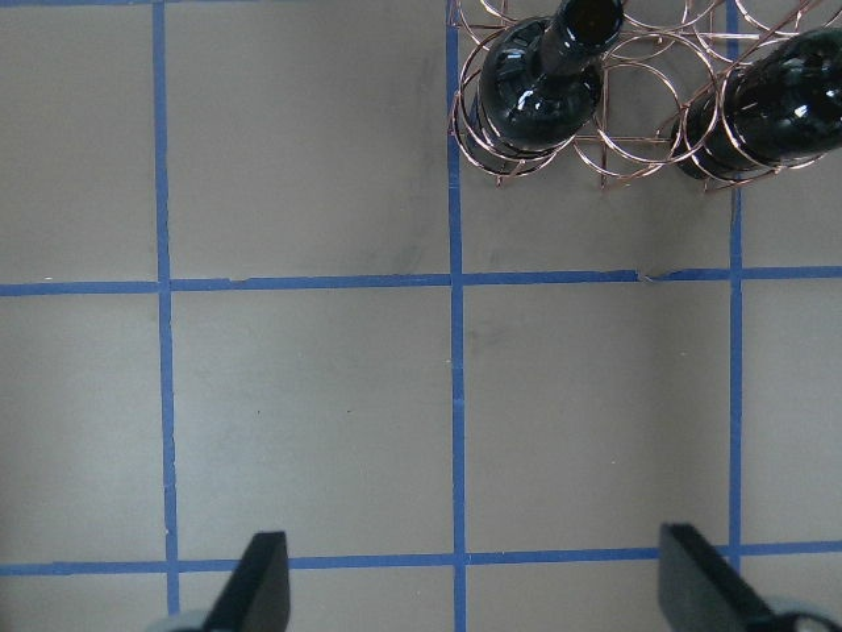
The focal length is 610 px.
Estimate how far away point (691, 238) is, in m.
0.52
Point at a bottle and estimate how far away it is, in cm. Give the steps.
Pixel: (540, 91)
Edges: (487, 57), (600, 89)
Size in pixels = sqrt((600 - 487)^2 + (89 - 57)^2) = 117 px
Physical size ≈ 6.7 cm
Depth = focal length * physical size / size in pixels = 610 * 6.7 / 117 = 34.9 cm
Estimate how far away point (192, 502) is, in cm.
51.5
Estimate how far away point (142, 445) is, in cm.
51.3
